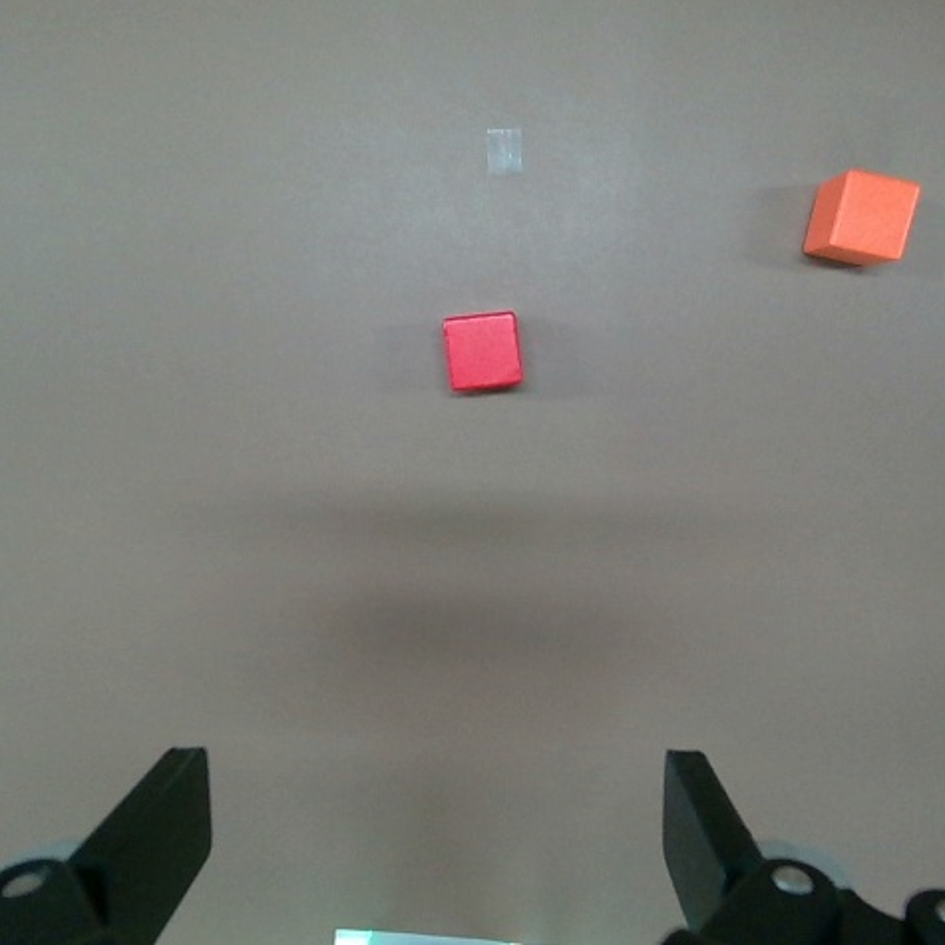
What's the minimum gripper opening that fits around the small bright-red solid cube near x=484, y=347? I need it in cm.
4.9 cm
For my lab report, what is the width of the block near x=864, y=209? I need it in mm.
62 mm
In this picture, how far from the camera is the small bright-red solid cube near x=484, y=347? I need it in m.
0.528 m
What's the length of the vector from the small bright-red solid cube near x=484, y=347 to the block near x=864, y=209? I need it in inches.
10.4 in
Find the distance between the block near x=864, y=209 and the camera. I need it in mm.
501 mm
